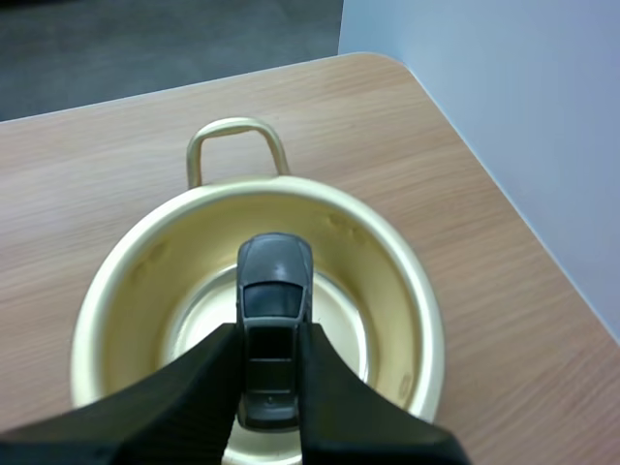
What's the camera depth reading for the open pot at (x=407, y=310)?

18.0 centimetres

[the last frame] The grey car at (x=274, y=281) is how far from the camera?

11.8 centimetres

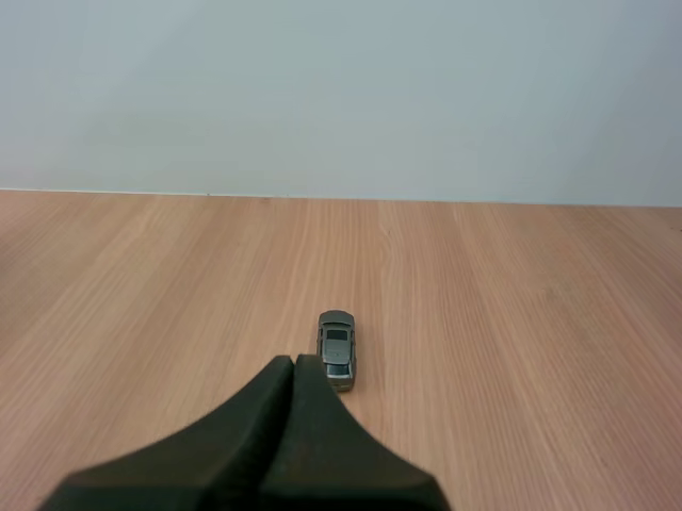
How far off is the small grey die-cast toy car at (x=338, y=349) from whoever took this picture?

26.7 centimetres

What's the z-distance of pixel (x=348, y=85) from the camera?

41.6 centimetres

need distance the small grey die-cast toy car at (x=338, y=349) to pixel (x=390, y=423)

5.5 centimetres

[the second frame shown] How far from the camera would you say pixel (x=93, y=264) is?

37.8 centimetres

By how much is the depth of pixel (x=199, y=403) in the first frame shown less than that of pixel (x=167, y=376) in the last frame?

19.9 centimetres

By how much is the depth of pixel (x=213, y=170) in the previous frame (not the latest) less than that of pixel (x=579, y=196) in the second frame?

17.9 centimetres

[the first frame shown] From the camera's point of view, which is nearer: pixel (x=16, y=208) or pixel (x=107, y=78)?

pixel (x=16, y=208)

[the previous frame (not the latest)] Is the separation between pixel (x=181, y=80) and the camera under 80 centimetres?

no

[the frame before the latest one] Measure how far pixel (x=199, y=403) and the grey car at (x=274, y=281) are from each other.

4.8 centimetres

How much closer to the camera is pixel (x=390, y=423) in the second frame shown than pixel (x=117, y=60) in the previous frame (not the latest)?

113.9 centimetres

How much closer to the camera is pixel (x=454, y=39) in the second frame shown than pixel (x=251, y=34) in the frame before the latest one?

111.2 centimetres

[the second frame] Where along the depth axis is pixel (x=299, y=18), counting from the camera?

38.3 centimetres

